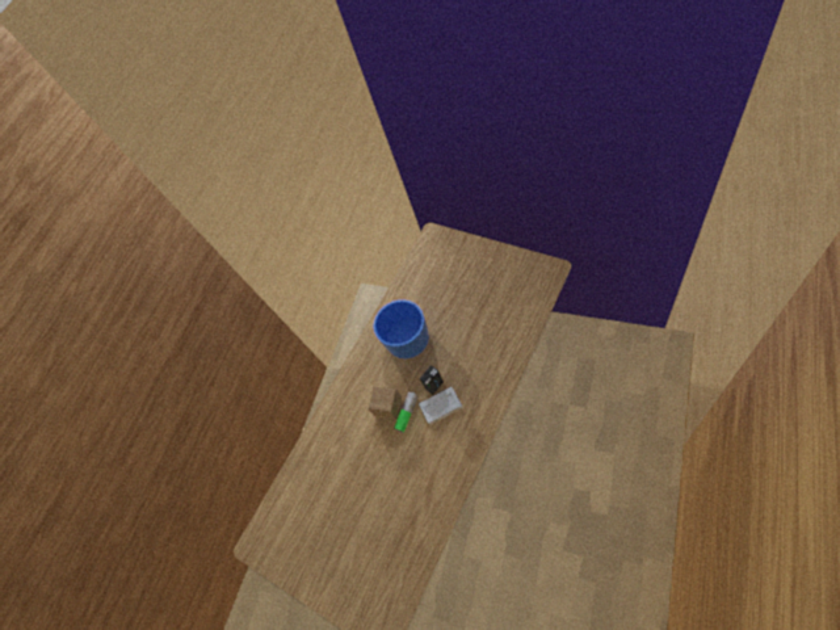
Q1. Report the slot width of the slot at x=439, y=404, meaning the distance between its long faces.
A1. 19 mm.

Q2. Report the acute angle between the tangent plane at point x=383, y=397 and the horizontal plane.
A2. 0 degrees.

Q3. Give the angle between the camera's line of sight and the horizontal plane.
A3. 58 degrees.

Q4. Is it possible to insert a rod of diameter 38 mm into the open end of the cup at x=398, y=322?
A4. Yep.

